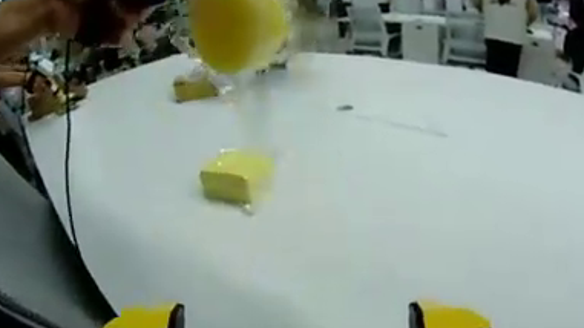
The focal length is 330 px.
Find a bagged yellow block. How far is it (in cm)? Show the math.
Position in the image: (236, 177)
Edges: (203, 170), (269, 183)
Size in pixels = √((269 - 203)² + (183 - 170)²) = 67 px
True size ≈ 9.4 cm
Depth = focal length × true size / size in pixels = 330 × 9.4 / 67 = 46.3 cm
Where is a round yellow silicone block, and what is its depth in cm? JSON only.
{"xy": [239, 25], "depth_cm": 21.1}
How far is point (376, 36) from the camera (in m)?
3.23
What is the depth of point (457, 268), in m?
0.29
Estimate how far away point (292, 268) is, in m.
0.32
